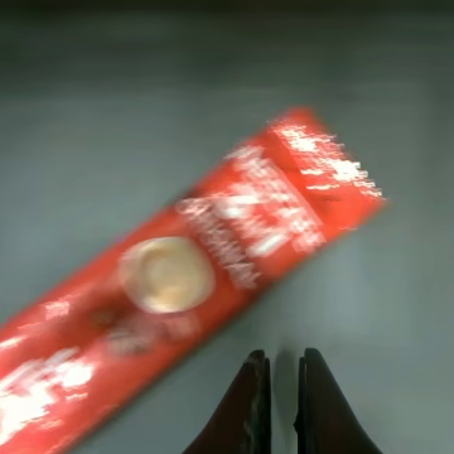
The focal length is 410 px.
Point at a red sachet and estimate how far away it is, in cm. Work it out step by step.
Position in the image: (22, 396)
Edge pixels: (88, 264), (167, 369)
Span in pixels = √((167 - 88)² + (369 - 264)²) = 131 px
True span ≈ 3.0 cm
Depth = focal length · true span / span in pixels = 410 · 3.0 / 131 = 9.4 cm
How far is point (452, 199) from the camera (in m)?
0.121
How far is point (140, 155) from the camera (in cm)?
10.1
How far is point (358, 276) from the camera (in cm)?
11.6
